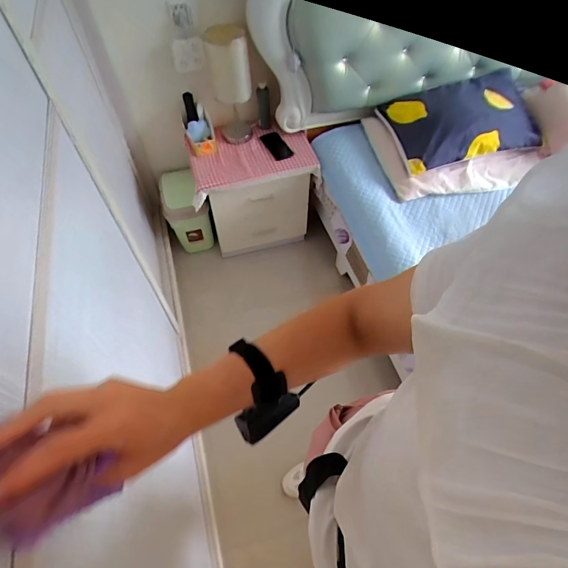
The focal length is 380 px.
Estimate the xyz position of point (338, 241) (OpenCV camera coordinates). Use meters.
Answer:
(0.210, -0.165, 1.459)

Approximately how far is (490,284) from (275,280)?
5.314 ft

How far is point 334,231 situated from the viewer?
1504 millimetres

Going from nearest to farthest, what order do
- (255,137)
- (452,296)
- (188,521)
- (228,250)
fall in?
(452,296)
(188,521)
(255,137)
(228,250)

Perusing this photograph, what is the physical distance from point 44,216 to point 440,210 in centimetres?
125.0

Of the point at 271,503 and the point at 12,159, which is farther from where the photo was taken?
the point at 271,503

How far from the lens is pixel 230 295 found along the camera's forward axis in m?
1.80

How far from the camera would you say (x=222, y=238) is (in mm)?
1655

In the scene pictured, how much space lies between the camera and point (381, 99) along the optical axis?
1.58m

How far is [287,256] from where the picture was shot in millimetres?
1798

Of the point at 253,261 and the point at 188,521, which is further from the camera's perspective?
the point at 253,261

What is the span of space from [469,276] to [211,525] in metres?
1.03

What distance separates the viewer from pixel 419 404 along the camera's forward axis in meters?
0.23

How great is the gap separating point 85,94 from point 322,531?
1374 millimetres

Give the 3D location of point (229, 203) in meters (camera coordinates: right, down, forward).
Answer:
(-0.216, -0.318, 1.483)

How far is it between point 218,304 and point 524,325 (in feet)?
5.41

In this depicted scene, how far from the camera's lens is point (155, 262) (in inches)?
62.39

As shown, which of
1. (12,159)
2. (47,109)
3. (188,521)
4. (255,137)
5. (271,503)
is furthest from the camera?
(255,137)

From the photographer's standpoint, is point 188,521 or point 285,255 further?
point 285,255

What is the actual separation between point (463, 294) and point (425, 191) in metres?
1.28

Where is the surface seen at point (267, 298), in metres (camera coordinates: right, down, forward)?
(-0.083, 0.072, 1.860)

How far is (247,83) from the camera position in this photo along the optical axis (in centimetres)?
123.4

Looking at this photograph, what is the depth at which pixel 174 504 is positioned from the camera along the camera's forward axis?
0.88 meters
